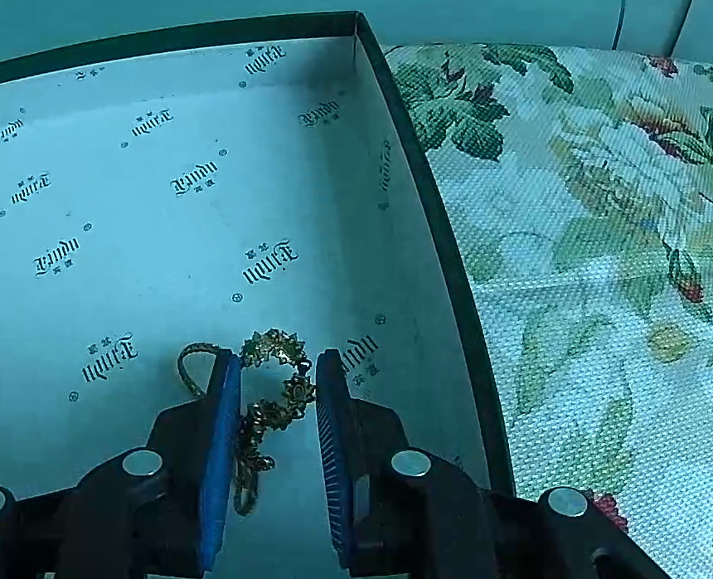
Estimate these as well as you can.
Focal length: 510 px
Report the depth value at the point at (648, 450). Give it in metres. 0.139 metres
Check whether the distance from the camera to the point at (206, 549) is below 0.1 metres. yes
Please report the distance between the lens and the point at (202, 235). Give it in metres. 0.169 metres
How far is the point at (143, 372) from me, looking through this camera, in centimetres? 14.2 centimetres
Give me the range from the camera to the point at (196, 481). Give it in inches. 3.0 inches
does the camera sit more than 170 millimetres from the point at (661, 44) yes
